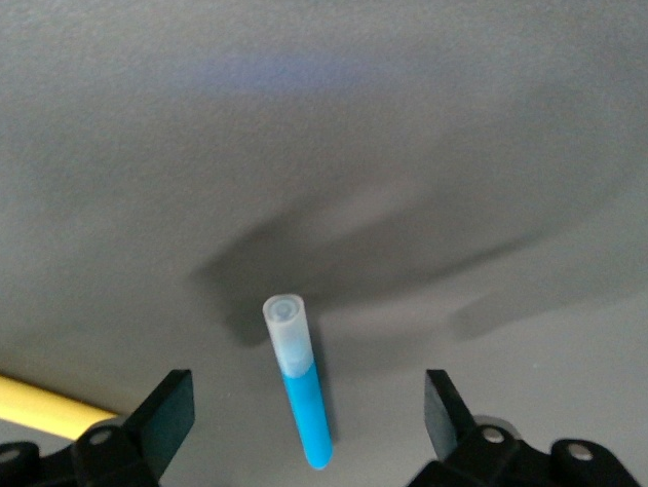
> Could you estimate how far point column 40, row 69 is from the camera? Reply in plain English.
The camera is separated from point column 40, row 69 by 98 millimeters.
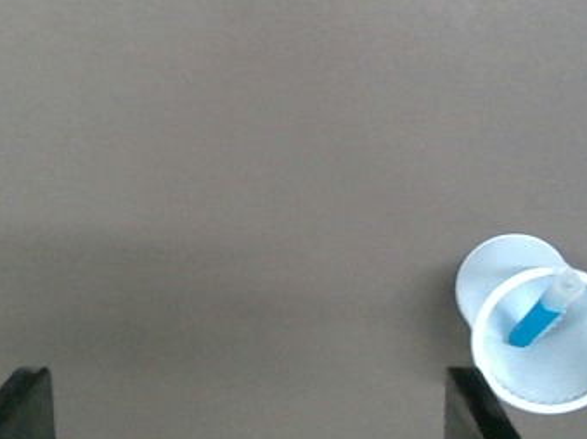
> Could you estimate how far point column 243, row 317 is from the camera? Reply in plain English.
The camera is separated from point column 243, row 317 by 513 millimeters.
